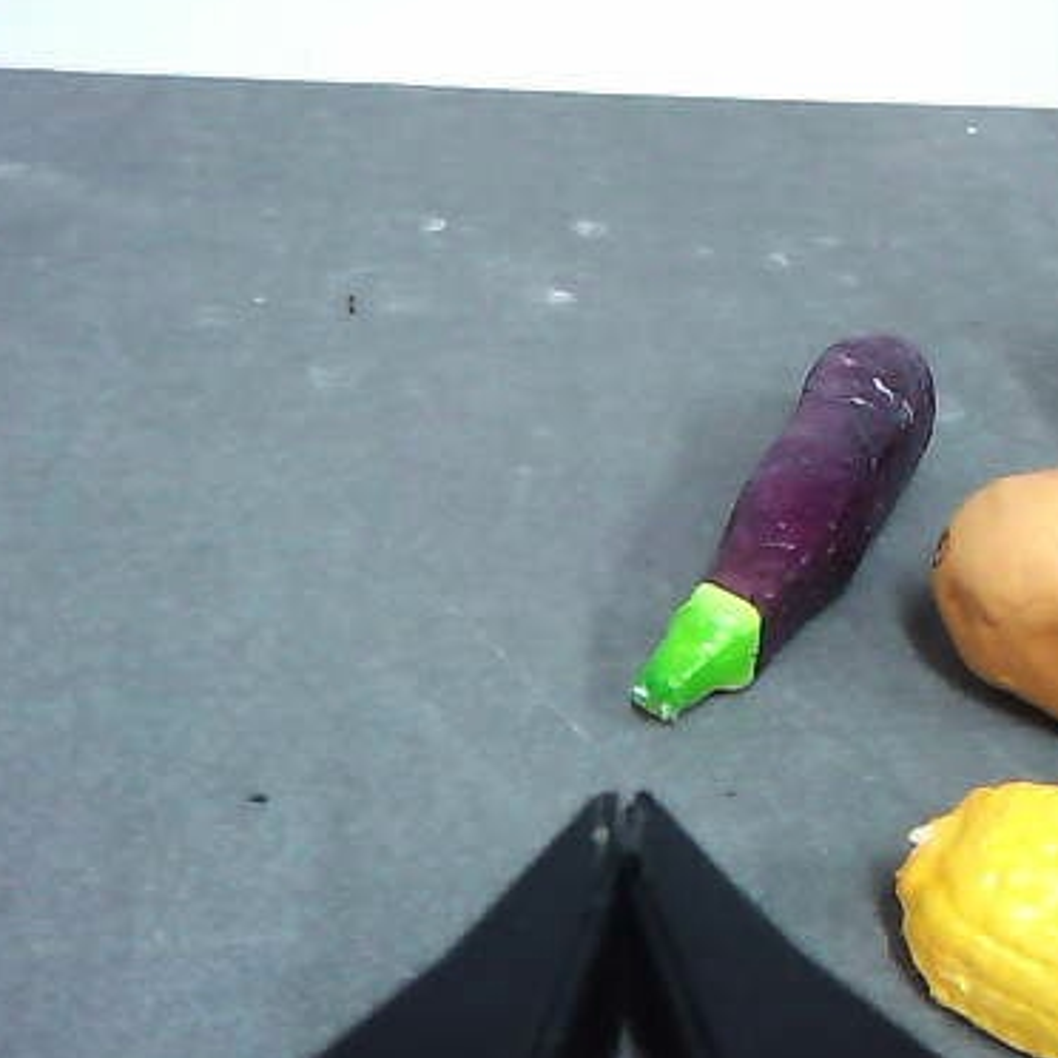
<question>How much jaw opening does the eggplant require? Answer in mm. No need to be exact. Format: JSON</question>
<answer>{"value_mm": 36}</answer>
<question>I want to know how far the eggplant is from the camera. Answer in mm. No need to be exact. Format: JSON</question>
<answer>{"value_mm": 320}</answer>
